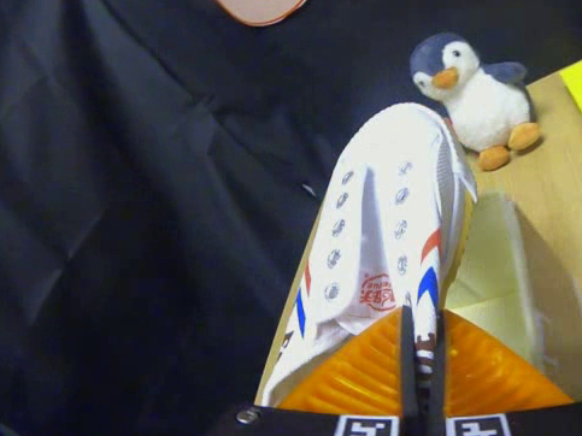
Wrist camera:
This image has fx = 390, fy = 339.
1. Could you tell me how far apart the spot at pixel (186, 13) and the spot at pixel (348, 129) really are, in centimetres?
Roughly 55 centimetres in a straight line.
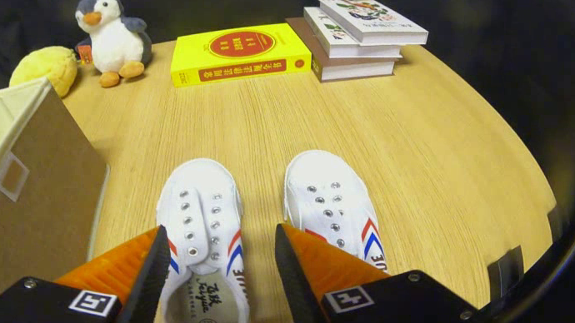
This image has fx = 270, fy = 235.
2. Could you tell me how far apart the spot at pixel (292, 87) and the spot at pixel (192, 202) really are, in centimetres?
Roughly 30 centimetres in a straight line.
